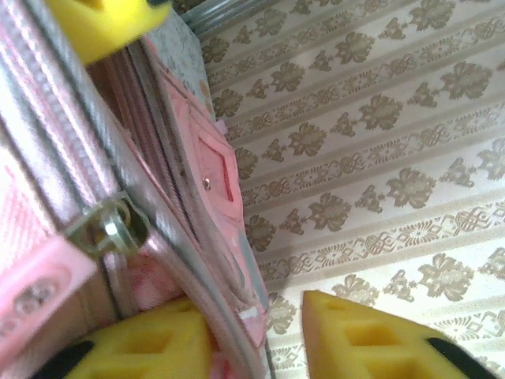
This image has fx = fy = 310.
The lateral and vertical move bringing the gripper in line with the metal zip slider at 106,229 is 24 mm to the left and 46 mm up.
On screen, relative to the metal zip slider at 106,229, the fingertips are lower.
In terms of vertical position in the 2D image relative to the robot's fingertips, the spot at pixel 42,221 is further up.
